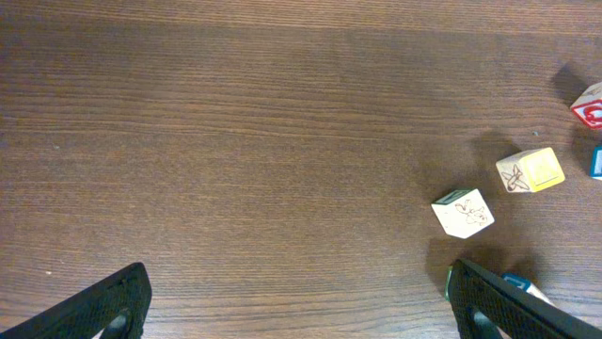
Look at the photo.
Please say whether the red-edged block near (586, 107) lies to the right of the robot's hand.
yes
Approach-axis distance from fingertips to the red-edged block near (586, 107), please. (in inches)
8.0 in in the pointing direction.
